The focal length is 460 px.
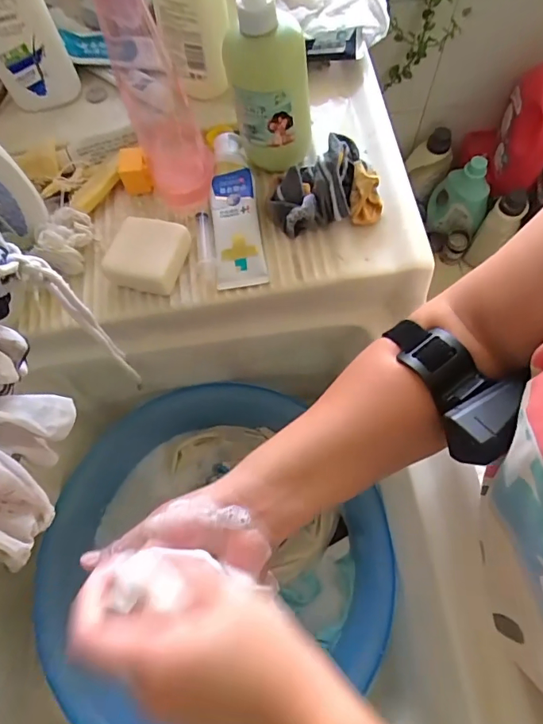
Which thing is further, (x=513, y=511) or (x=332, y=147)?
(x=332, y=147)

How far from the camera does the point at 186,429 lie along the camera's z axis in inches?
22.95

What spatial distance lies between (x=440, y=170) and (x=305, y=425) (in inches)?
58.39

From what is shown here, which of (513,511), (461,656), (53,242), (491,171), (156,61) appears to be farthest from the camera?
(491,171)

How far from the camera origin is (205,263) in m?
0.430

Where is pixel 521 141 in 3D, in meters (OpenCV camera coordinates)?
(0.729, -0.641, 1.343)

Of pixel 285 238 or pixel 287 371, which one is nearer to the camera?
pixel 285 238

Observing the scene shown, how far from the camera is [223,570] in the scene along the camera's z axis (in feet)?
0.937

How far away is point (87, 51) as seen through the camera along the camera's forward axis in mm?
516

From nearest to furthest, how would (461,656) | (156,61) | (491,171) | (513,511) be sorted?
(513,511), (461,656), (156,61), (491,171)

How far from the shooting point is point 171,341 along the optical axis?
0.463m

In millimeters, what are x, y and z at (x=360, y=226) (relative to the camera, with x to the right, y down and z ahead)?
(84, -128, 436)

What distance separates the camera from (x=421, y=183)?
61.01 inches

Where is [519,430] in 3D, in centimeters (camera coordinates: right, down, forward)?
(13.4, 3.7, 25.0)

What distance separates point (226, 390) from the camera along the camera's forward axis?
55.2 centimetres

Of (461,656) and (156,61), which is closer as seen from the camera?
(461,656)

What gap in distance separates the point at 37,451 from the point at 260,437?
0.314 meters

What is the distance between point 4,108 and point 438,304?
1.693ft

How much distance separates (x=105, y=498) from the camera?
56.3cm

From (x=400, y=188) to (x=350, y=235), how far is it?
0.205ft

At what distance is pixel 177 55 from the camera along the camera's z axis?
1.550ft

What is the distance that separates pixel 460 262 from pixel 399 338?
1.340 metres

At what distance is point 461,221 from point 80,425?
1.360 m
